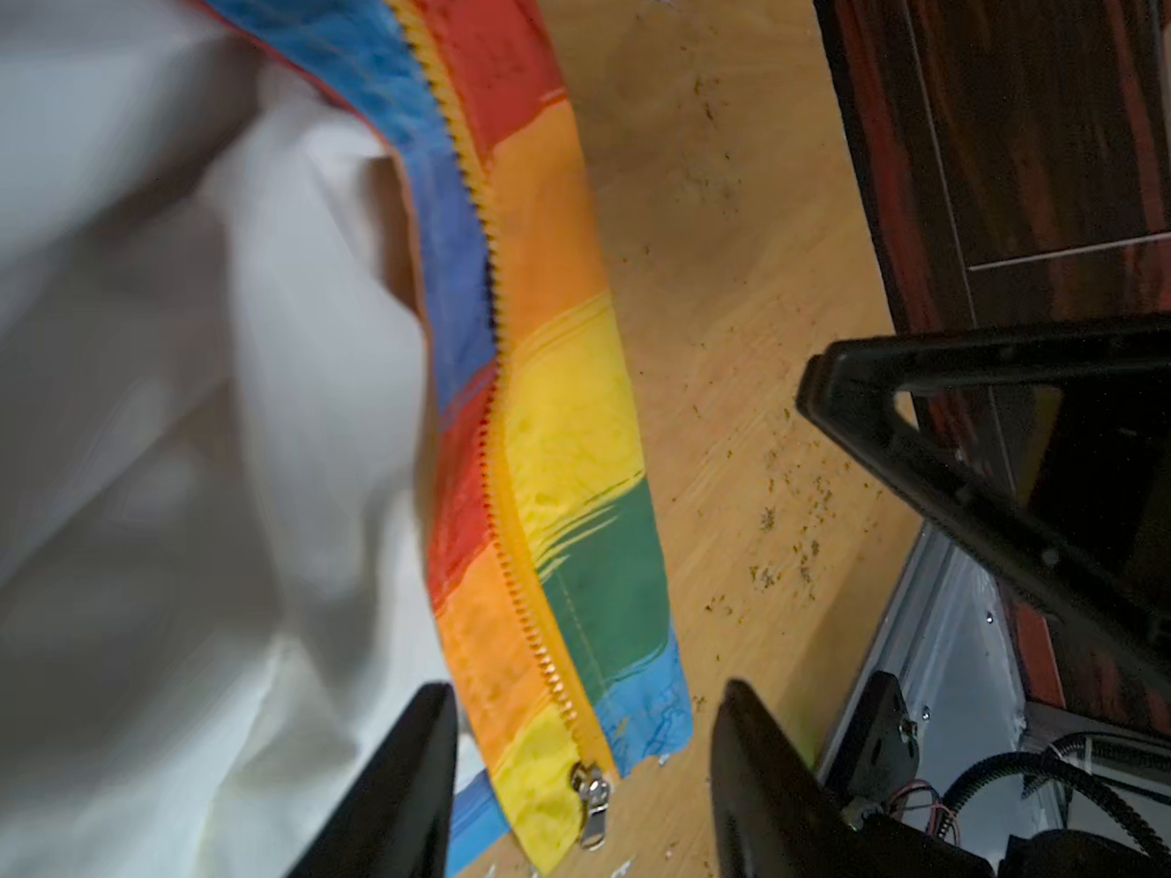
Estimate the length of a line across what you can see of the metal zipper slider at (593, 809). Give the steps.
True span ≈ 3.0 cm
Edges: (587, 764), (599, 846)
Apparent span = sqrt((599 - 587)^2 + (846 - 764)^2) = 83 px
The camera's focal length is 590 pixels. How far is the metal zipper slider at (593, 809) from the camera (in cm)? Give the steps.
Distance from the camera = focal length * true span / apparent span = 590 * 3.0 / 83 = 21.3 cm
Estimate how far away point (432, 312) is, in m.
0.109
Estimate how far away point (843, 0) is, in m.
0.401
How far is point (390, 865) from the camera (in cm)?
6.4
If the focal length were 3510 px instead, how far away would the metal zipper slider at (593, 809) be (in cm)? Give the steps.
Distance from the camera = focal length * true span / apparent span = 3510 * 3.0 / 83 = 126.9 cm
